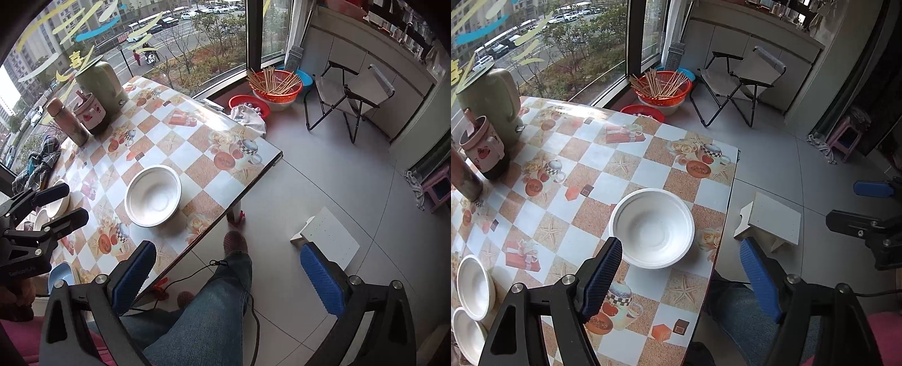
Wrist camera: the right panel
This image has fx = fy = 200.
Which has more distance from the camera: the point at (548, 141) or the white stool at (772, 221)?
white stool at (772, 221)

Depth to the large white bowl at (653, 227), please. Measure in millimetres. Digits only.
324

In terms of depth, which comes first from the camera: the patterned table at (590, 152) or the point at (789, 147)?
patterned table at (590, 152)

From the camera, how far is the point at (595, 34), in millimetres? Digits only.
733

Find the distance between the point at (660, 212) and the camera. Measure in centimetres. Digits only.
33.4

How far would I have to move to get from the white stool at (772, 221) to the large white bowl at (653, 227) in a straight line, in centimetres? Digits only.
64.5

